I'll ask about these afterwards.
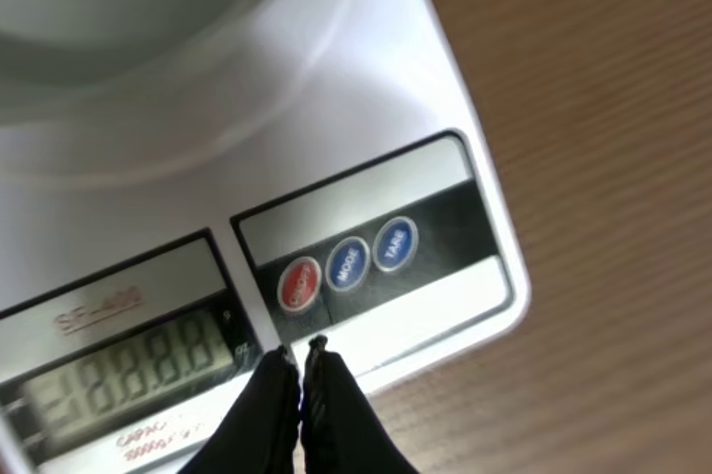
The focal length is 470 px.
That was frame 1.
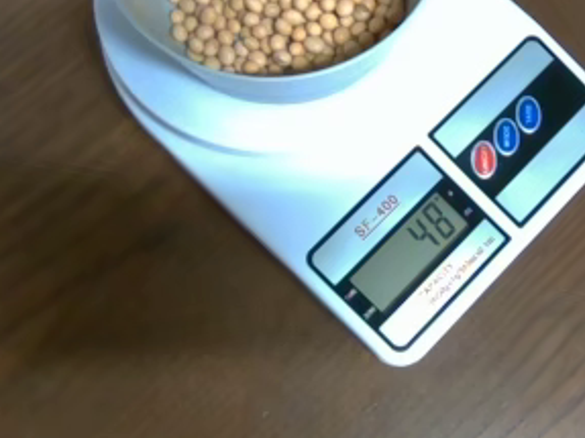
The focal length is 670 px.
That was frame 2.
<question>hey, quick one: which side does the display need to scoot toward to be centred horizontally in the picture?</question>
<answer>left</answer>
